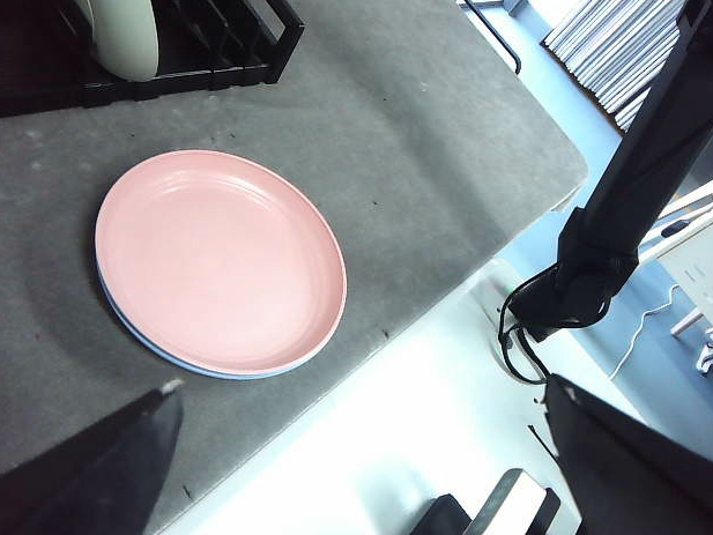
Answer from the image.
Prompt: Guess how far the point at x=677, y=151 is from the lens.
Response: 17.0 inches

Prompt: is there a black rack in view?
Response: yes, there's a black rack in view.

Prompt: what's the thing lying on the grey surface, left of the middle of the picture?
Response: it's a pink plate stacked on top of a blue one.

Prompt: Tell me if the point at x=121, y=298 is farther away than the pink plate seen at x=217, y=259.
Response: No

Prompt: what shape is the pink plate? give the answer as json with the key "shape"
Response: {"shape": "round"}

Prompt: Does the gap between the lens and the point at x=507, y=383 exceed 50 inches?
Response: No

